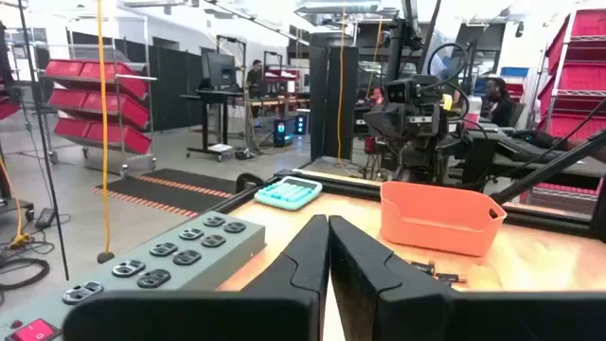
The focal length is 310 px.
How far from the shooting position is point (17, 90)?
212.0cm

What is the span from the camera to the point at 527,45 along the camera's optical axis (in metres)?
4.294

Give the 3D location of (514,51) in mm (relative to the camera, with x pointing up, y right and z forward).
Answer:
(1760, 3020, 4381)

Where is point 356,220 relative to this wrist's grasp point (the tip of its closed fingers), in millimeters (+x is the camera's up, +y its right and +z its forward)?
(-80, 97, 539)

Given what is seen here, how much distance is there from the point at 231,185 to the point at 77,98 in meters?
2.079

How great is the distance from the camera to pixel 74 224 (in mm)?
2363

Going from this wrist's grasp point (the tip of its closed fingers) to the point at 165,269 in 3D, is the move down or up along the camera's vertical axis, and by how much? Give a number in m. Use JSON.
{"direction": "down", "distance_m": 0.095}

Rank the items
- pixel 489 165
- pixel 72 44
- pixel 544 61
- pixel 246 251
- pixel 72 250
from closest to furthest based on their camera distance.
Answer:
pixel 246 251, pixel 489 165, pixel 72 250, pixel 544 61, pixel 72 44

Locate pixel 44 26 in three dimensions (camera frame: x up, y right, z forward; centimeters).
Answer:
(178.3, -315.4, 367.3)

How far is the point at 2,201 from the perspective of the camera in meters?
2.307

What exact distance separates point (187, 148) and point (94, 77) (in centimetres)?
163.0

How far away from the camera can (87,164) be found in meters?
3.992

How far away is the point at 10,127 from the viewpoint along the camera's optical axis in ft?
13.076

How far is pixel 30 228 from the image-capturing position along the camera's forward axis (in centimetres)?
225.2

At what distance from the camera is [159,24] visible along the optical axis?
484.6 centimetres

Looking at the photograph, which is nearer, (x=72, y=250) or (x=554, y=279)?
(x=554, y=279)

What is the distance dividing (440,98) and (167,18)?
5458 millimetres

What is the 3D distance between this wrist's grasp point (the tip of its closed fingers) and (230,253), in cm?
33.9

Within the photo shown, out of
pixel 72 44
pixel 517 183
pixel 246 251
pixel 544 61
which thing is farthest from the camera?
pixel 72 44

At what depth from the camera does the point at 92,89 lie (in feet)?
11.568

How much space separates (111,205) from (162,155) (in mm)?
1945

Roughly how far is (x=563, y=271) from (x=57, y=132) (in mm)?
4721

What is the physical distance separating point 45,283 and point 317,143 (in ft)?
11.357

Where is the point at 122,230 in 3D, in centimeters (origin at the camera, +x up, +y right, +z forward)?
(-43.7, -140.0, 232.9)

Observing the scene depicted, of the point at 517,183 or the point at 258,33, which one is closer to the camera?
the point at 517,183

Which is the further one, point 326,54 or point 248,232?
point 326,54

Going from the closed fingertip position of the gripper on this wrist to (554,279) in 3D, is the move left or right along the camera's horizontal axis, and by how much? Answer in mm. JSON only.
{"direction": "right", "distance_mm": 379}
